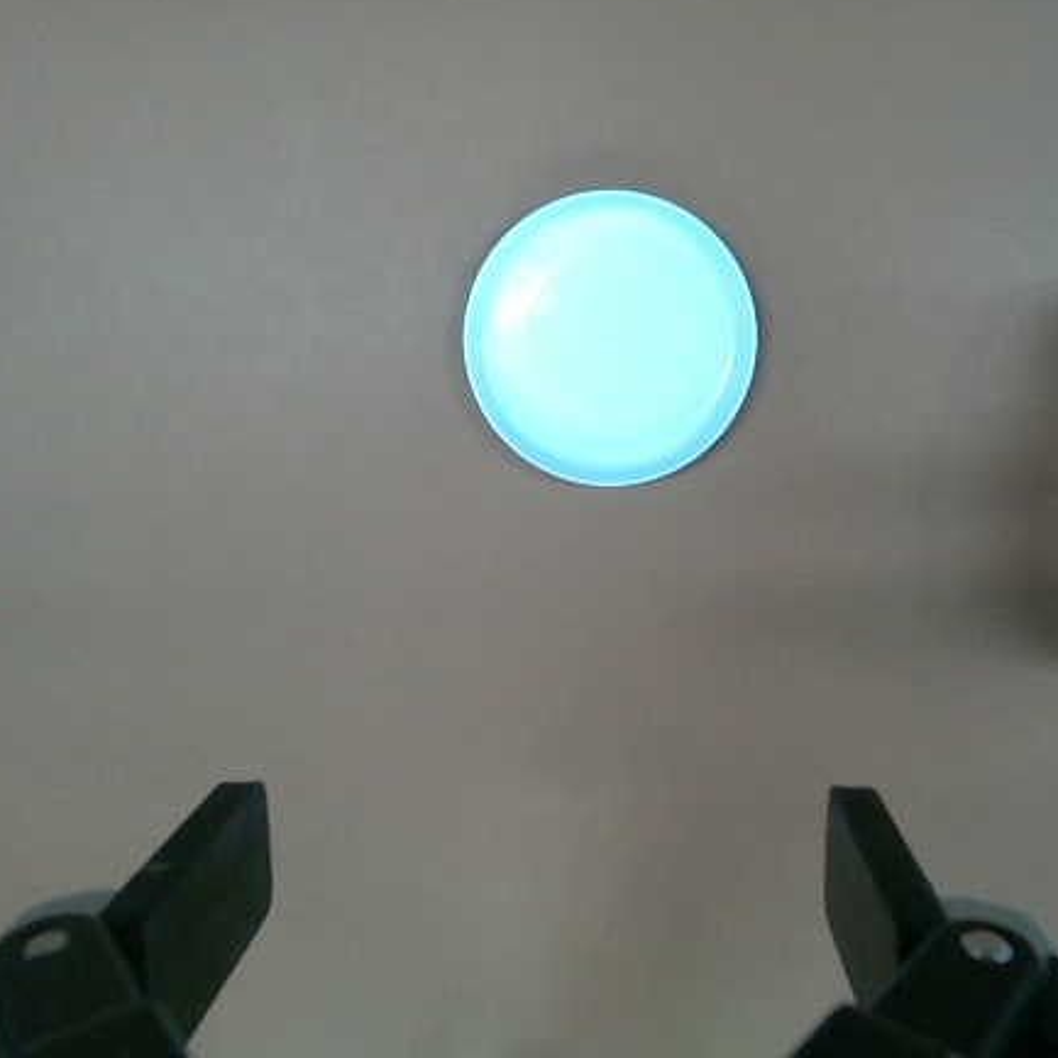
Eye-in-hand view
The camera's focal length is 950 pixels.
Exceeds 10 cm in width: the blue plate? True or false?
true
